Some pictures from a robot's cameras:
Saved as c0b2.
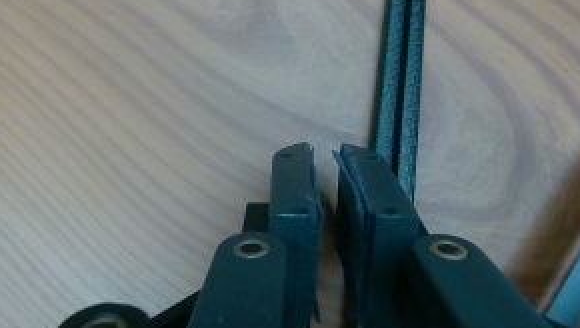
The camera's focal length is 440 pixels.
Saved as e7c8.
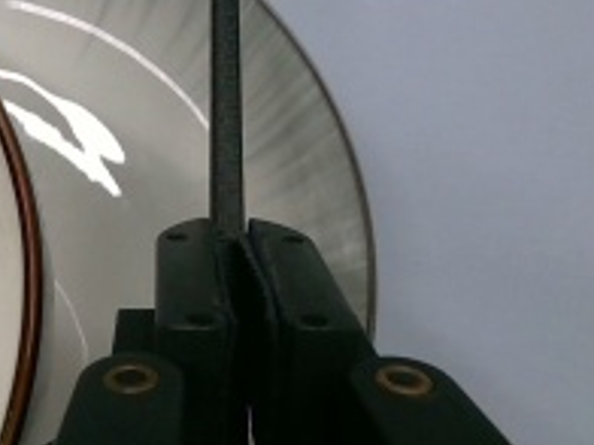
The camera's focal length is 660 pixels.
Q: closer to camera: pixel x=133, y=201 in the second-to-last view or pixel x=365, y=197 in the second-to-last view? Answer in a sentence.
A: I'd say pixel x=365, y=197 in the second-to-last view.
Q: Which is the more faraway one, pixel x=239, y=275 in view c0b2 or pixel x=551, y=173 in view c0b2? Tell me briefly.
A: pixel x=551, y=173 in view c0b2
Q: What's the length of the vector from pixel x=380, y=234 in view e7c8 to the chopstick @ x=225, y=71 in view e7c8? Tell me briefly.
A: Looks like 2.8 inches.
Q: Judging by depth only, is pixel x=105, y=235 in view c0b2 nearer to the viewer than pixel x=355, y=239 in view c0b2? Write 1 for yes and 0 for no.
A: 0
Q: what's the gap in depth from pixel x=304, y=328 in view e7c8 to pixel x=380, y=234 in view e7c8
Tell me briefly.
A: Just about 3.6 inches.
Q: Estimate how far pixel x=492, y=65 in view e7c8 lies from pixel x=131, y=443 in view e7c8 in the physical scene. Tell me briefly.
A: ~6.3 inches
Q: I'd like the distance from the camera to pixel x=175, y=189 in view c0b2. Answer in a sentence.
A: Its depth is about 4.4 inches.
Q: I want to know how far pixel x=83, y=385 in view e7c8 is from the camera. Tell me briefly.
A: About 2.6 inches from the camera.
